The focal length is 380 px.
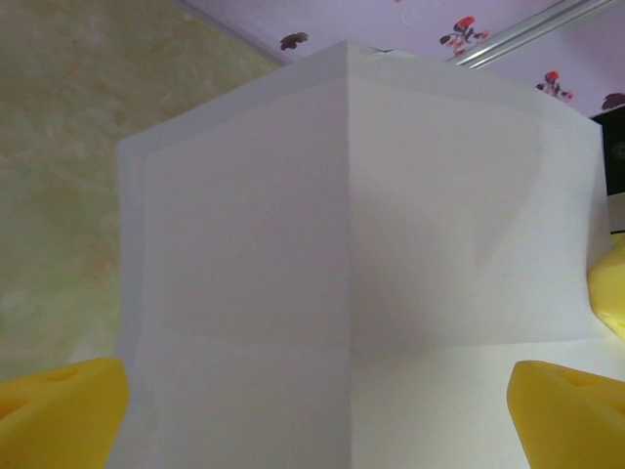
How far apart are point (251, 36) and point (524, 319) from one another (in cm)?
49.7

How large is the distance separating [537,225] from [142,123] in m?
0.284

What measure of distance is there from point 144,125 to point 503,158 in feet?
0.889

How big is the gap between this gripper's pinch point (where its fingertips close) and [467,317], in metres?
0.043

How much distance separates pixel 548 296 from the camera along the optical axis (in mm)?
121

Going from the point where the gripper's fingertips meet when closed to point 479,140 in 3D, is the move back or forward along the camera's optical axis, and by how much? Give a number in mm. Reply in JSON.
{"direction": "forward", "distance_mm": 20}

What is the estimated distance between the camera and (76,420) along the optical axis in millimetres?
77

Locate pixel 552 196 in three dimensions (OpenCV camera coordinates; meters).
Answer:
(0.080, -0.013, 0.128)

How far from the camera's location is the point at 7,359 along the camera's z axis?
0.610 ft

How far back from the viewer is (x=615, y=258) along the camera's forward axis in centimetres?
13.6

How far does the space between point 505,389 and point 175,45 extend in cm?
38.4

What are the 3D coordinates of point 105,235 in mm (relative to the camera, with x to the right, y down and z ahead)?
(-134, 1, 247)

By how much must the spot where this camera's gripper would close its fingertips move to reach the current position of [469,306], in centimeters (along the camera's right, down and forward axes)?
(4.2, -1.0, 1.1)

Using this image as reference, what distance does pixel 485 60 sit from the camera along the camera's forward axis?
0.706 m

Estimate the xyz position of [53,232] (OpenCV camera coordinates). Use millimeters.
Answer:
(-151, -1, 221)

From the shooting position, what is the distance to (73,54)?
267mm

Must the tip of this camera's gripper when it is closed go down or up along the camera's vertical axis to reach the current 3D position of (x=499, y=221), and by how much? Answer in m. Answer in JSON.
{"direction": "up", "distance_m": 0.034}

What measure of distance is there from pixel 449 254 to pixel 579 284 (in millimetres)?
60

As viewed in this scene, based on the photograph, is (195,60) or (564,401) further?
(195,60)

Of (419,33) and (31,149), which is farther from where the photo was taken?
(419,33)

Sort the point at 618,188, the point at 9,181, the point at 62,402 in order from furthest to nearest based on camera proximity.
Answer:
the point at 9,181 → the point at 618,188 → the point at 62,402

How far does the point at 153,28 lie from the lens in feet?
1.123

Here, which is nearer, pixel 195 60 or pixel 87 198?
pixel 87 198

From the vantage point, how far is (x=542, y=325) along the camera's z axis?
4.65 inches

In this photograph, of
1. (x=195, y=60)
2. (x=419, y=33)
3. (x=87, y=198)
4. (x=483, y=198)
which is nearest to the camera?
(x=483, y=198)

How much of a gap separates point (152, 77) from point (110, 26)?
0.046 metres

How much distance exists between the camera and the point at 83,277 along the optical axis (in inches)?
8.96
